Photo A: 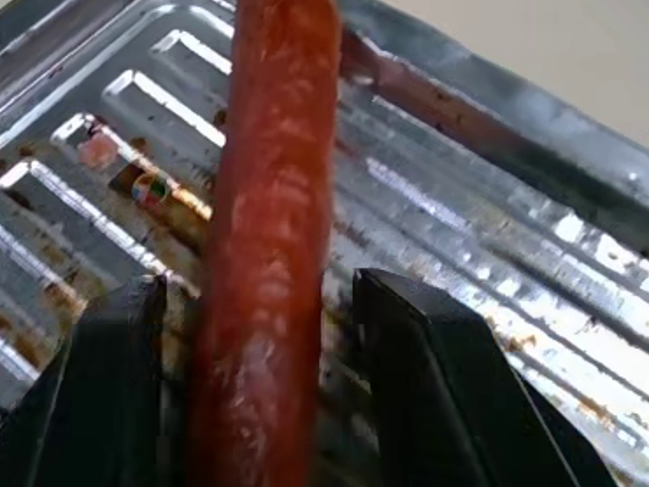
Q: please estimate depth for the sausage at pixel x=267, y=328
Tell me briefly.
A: Roughly 8.7 centimeters.
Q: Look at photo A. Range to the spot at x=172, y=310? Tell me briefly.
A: Somewhere near 10.5 centimeters.
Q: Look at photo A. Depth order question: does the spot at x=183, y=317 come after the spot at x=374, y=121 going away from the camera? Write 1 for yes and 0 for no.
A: 0
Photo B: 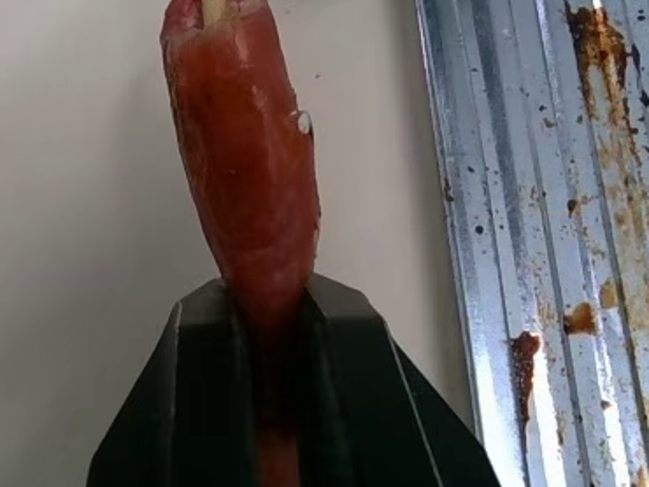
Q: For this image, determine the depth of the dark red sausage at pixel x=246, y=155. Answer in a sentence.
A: It's 7.6 centimeters away.
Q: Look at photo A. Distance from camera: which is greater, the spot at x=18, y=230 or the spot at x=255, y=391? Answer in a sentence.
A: The spot at x=18, y=230 is deeper.
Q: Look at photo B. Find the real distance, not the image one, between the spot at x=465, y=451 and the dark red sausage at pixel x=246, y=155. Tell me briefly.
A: Just about 3.7 centimeters.
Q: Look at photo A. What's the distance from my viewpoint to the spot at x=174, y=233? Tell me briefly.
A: 11.1 centimeters, roughly.
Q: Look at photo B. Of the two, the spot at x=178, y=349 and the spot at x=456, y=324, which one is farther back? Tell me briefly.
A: The spot at x=456, y=324, by depth.
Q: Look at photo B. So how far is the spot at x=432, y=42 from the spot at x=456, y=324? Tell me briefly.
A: About 5.4 centimeters.
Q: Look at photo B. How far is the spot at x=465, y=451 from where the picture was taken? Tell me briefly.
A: Roughly 6.7 centimeters.
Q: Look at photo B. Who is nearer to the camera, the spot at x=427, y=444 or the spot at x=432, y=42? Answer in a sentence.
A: I'd say the spot at x=427, y=444.
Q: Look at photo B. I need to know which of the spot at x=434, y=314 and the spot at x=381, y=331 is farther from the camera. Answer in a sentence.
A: I'd go with the spot at x=434, y=314.
